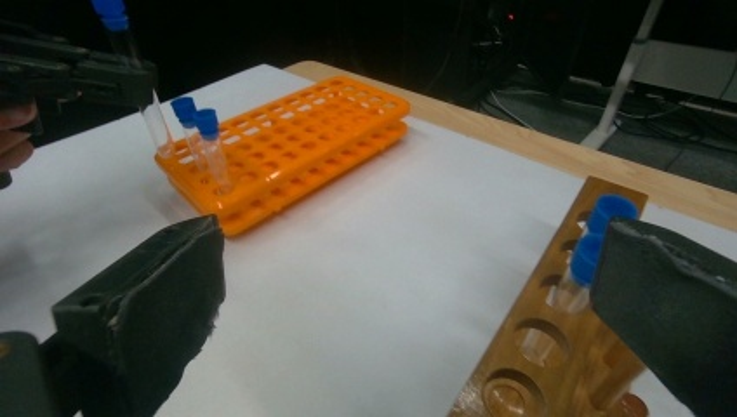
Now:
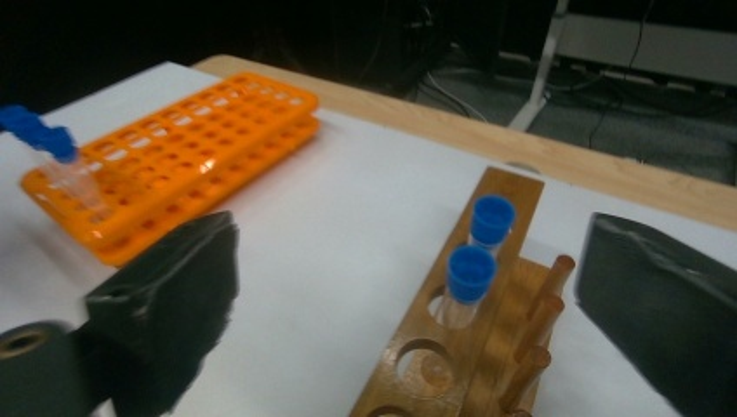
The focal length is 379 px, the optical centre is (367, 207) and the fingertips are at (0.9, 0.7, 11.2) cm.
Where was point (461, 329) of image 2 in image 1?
[573, 314]
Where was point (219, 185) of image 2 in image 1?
[317, 175]
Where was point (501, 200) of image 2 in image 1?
[622, 199]
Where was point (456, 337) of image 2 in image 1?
[568, 321]
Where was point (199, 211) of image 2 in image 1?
[298, 196]
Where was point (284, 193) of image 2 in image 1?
[372, 189]
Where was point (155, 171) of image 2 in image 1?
[264, 156]
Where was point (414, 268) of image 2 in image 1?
[502, 270]
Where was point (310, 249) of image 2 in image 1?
[399, 241]
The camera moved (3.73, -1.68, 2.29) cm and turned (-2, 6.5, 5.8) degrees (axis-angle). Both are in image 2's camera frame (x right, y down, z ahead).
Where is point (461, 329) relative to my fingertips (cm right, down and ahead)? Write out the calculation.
Same point in image 1: (573, 314)
Lens distortion: small
With the camera's turn undone = (573, 314) rotated by (2, -6.5, -5.8) degrees = (527, 277)
Parallax in x = 527 - 461 = 66 px
Pixels from centre = 527 - 367 = 160 px
Depth = (focal length * move right - pixels from centre * move ahead) / parallax = (379 * 3.73 - 160 * 2.29) / 66 = (1413.67 - 366.4) / 66 = 1047.27 / 66 = 15.9 cm
Right of the camera = (x - centre x) * depth / focal length = (461 - 367) * 15.9 / 379 = 3.9 cm
Down from the camera = (y - centre y) * depth / focal length = (329 - 207) * 15.9 / 379 = 5.1 cm
Offset = (right, down, depth) - fingertips = (3.9, 5.1, 15.9) - (0.9, 0.7, 11.2) = (3.0, 4.4, 4.7) cm
Is that point where the fingertips would close? no
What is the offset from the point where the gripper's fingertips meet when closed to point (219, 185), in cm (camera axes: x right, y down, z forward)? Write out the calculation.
Same point in image 1: (317, 175)
Lens distortion: small
With the camera's turn undone = (317, 175) rotated by (2, -6.5, -5.8) degrees = (268, 168)
Parallax in x = 268 - 219 = 49 px
Pixels from centre = 268 - 367 = -99 px
Depth = (focal length * move right - pixels from centre * move ahead) / parallax = (379 * 3.73 - (-99) * 2.29) / 49 = (1413.67 - (-226.71)) / 49 = 1640.38 / 49 = 33.5 cm
Right of the camera = (x - centre x) * depth / focal length = (219 - 367) * 33.5 / 379 = -13.1 cm
Down from the camera = (y - centre y) * depth / focal length = (185 - 207) * 33.5 / 379 = -1.9 cm
Offset = (right, down, depth) - fingertips = (-13.1, -1.9, 33.5) - (0.9, 0.7, 11.2) = (-14.0, -2.6, 22.3) cm
Is that point where the fingertips would close? no
